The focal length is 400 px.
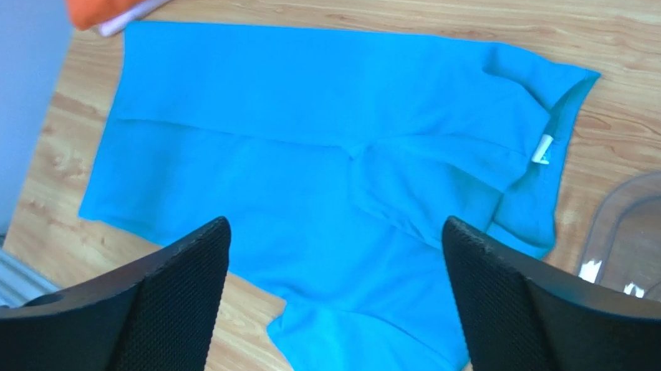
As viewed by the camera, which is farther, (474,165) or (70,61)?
(70,61)

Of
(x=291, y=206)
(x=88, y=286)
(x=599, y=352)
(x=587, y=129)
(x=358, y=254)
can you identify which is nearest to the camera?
(x=599, y=352)

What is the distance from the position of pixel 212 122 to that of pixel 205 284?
411 millimetres

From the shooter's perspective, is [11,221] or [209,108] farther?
[11,221]

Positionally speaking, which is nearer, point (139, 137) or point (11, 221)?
point (139, 137)

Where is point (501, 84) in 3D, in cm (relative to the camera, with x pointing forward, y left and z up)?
(36.2, -15.7, 9.3)

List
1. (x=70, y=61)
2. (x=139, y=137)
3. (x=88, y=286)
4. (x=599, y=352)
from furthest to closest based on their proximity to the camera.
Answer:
(x=70, y=61)
(x=139, y=137)
(x=88, y=286)
(x=599, y=352)

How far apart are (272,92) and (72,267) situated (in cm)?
39.3

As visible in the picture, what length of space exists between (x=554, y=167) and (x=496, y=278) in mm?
288

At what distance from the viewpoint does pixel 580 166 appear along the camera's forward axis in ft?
1.091

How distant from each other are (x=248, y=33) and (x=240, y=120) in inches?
4.38

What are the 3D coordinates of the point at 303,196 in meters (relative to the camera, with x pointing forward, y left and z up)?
(0.439, 0.028, -0.011)

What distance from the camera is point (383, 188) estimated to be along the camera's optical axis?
40.0cm

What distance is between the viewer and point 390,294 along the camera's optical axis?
388mm

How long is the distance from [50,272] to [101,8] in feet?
1.279

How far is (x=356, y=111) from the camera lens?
42.3 cm

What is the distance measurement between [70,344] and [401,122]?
36.5 cm

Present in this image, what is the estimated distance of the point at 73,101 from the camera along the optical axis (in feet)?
2.055

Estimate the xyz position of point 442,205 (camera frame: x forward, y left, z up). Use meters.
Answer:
(0.374, -0.105, -0.018)

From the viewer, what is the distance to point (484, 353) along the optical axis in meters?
0.108

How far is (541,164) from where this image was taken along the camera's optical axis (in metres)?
0.344

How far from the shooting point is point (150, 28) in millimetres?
568

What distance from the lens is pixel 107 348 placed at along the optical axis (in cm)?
7.3
